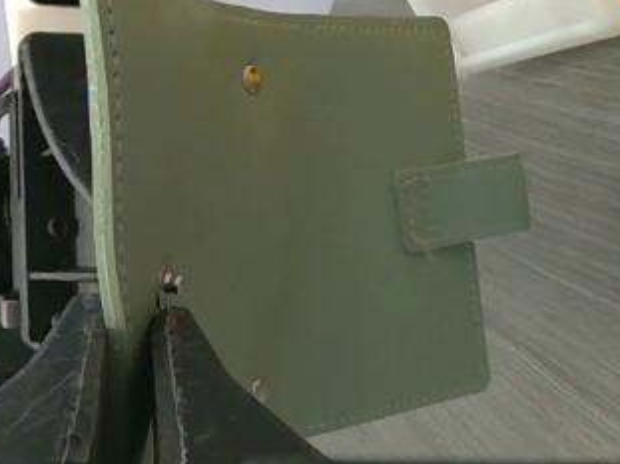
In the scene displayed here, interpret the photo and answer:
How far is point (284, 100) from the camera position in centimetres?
19.0

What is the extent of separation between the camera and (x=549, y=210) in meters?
0.400

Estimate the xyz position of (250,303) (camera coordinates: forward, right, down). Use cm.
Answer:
(17.4, -1.3, 1.4)

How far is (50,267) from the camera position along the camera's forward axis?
0.263 metres

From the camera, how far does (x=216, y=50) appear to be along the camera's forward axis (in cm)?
16.7

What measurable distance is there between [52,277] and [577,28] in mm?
231

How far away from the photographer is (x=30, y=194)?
0.265 meters

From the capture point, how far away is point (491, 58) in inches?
16.43

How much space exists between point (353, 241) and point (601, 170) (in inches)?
8.31

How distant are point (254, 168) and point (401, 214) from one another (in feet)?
0.148

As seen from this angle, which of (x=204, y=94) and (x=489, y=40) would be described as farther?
(x=489, y=40)

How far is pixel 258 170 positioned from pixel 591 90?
0.858 ft

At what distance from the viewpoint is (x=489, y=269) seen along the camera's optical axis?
0.422 meters

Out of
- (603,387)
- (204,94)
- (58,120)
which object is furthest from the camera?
(603,387)

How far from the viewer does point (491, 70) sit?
1.553ft

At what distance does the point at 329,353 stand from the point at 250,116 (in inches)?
2.14

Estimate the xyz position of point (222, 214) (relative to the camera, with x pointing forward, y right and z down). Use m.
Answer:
(0.164, -0.017, -0.003)

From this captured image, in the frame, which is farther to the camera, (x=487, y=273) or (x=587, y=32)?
(x=487, y=273)

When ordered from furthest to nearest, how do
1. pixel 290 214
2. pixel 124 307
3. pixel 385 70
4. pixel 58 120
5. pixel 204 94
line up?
pixel 58 120
pixel 385 70
pixel 290 214
pixel 204 94
pixel 124 307

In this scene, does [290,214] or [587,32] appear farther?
[587,32]

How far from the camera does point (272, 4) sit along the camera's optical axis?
0.765m

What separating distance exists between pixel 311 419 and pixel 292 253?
0.035m

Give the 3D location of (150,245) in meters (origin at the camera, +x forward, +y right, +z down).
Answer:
(0.140, -0.027, 0.002)
